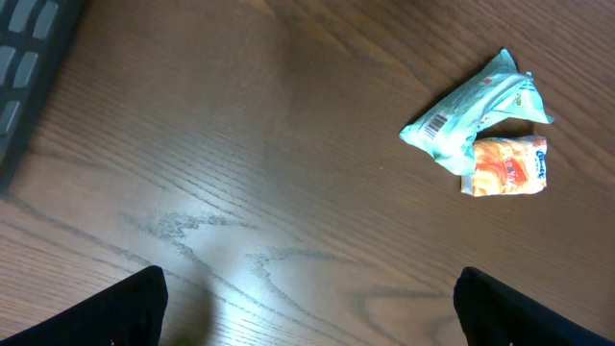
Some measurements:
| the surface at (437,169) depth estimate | 31 centimeters |
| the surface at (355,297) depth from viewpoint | 33 centimeters |
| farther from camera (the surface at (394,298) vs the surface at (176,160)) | The surface at (394,298) |
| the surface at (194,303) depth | 31 centimeters |
